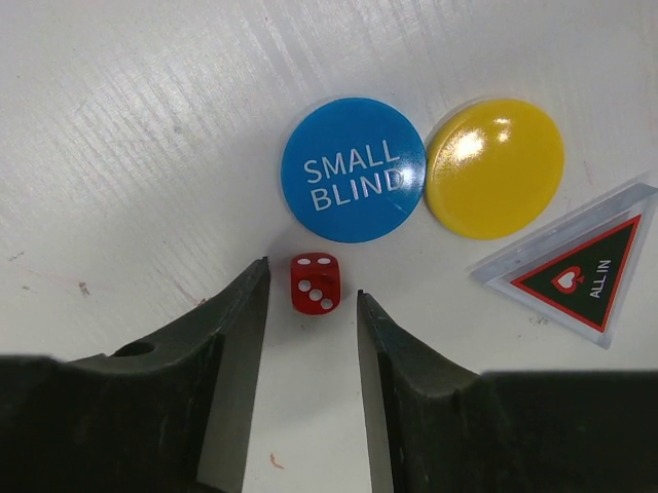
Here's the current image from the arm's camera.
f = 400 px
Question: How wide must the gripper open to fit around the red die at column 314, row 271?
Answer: 1.7 centimetres.

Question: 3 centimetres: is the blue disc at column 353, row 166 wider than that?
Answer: Yes.

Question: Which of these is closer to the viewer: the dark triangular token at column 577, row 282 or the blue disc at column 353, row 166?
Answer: The blue disc.

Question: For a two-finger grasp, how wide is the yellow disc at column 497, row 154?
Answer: 5.0 centimetres.

